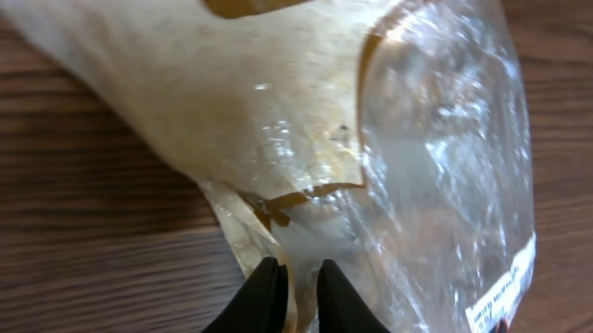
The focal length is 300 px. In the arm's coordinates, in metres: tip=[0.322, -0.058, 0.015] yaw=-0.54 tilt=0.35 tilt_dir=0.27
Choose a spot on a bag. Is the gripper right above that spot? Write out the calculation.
Bag: at (371, 139)
Going straight down, the gripper lands at: (281, 242)
Gap right in the image: about 0.035 m
Gap up in the image: about 0.041 m
Image right, in the arm's axes = (cos(yaw), sin(yaw)) = (cos(-0.54), sin(-0.54)) = (0.858, -0.514)
Image up, in the arm's axes = (-sin(yaw), cos(yaw)) = (0.514, 0.858)
Move = gap right * image right + gap up * image up = 0.035 * (0.858, -0.514) + 0.041 * (0.514, 0.858) = (0.051, 0.017) m
New position = tip + move = (0.322, -0.058) + (0.051, 0.017) = (0.373, -0.041) m
Distance to move = sqrt(0.051^2 + 0.017^2) = 0.054 m
Lined up (within 0.02 m)? 0.054 >= 0.02, so no
